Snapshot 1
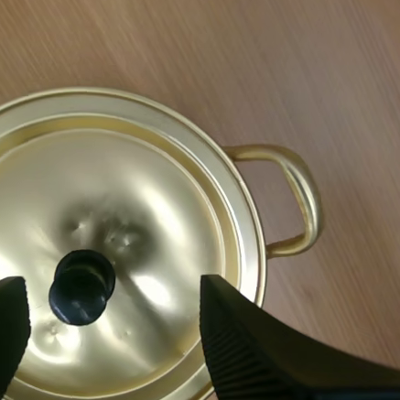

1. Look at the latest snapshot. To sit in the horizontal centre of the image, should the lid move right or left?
Right.
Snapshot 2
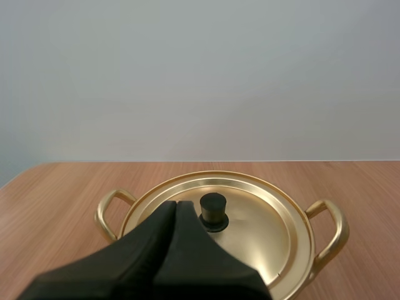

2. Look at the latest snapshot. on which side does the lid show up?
Right.
